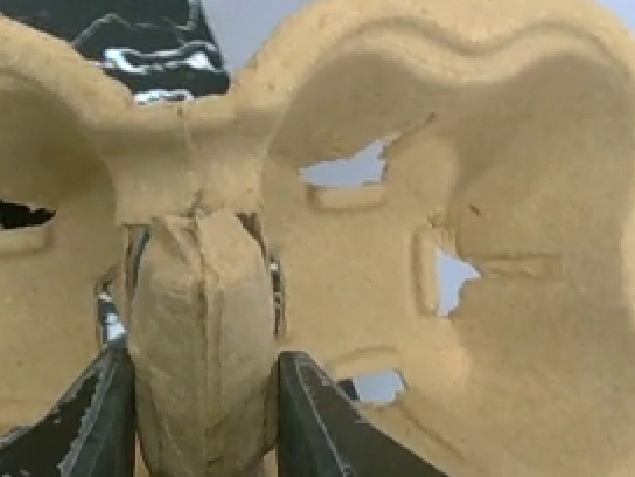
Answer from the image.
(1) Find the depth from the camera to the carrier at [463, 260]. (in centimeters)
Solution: 18.4 cm
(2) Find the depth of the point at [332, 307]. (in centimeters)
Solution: 18.0 cm
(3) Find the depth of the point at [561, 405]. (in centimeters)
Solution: 17.4 cm
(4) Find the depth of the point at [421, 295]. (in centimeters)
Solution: 18.4 cm
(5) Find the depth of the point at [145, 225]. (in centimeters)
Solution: 13.0 cm
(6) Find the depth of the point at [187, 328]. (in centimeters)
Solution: 12.9 cm
